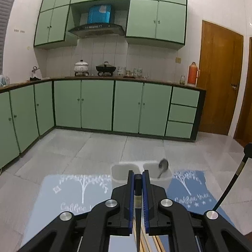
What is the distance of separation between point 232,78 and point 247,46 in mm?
755

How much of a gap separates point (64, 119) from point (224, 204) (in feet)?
7.420

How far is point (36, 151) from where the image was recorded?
1.509m

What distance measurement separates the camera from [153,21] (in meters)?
1.564

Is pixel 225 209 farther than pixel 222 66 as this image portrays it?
No

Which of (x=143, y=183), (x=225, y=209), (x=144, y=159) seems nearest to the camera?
(x=143, y=183)

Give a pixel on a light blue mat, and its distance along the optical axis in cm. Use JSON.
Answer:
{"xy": [66, 201], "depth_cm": 36.8}

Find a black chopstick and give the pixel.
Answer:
(138,225)

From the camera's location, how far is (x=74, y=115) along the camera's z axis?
81.40 inches

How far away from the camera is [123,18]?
197.1cm

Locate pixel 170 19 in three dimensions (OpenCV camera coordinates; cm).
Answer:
(54.9, -143.5, 151.9)

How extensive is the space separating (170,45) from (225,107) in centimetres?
151.2

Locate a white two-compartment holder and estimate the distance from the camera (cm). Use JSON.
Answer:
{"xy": [121, 176], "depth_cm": 35.6}

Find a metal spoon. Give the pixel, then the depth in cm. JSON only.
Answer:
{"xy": [163, 166], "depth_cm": 37.5}

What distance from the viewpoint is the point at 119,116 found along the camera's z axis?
1987mm

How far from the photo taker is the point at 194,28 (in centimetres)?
185.4

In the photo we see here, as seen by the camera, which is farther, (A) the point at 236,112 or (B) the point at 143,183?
(A) the point at 236,112

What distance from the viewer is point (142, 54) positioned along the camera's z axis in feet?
7.079

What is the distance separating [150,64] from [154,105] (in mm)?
787

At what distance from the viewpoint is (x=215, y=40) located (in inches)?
73.52

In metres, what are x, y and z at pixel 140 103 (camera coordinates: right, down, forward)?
(0.182, -0.288, 1.888)
